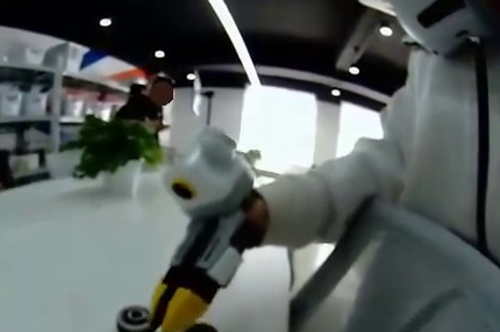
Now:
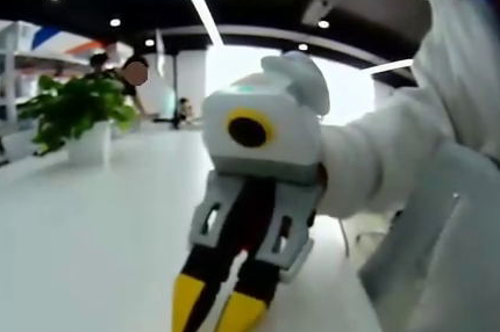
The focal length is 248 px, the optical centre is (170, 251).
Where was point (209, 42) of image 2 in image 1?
[247, 81]
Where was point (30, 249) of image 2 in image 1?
[70, 251]
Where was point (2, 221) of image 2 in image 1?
[48, 229]
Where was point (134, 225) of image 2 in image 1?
[142, 247]
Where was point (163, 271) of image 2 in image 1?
[151, 276]
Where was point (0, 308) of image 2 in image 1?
[48, 281]
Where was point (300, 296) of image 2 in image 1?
[232, 302]
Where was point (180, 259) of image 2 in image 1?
[164, 271]
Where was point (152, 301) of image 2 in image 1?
[140, 289]
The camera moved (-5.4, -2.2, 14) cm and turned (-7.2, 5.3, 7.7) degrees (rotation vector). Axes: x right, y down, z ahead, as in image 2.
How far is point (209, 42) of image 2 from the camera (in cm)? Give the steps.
In image 1: (247, 81)
Lens distortion: too large to triangulate
Estimated depth ~ 356.4 cm
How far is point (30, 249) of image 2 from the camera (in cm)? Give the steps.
In image 1: (70, 251)
Lens distortion: too large to triangulate
Estimated depth ~ 26.7 cm
